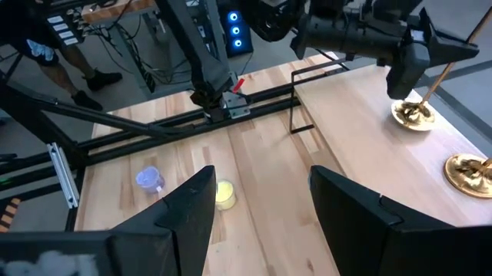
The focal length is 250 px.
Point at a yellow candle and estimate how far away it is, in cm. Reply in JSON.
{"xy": [224, 194], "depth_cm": 49.4}
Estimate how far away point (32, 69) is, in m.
2.54
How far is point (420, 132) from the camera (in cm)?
39.6
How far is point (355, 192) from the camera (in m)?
0.08
